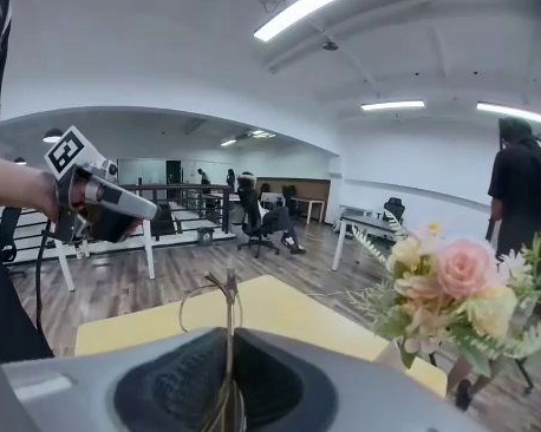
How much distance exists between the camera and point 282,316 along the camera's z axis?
43.3 centimetres

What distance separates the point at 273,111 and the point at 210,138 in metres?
2.269

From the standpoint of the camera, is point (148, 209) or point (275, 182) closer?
point (148, 209)

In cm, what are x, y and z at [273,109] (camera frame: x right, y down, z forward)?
(12.8, -222.7, 354.6)

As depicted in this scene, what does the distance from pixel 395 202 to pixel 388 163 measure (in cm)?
104.2

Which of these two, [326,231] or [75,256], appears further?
[326,231]

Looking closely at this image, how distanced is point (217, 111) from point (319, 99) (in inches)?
116.38

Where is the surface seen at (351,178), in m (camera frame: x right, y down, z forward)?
(2.447, -1.139, 5.362)

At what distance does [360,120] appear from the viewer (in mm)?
4964

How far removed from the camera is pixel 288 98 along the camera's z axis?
378.3cm

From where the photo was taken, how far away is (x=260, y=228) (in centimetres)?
296.8

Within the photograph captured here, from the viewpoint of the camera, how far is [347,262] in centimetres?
297.8

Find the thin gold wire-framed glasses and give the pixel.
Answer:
(228,292)

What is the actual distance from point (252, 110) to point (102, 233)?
3.651 metres

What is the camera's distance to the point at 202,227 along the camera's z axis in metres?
2.974

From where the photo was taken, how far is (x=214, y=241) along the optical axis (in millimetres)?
3162

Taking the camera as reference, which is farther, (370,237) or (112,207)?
(370,237)

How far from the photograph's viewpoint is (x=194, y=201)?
12.140 ft
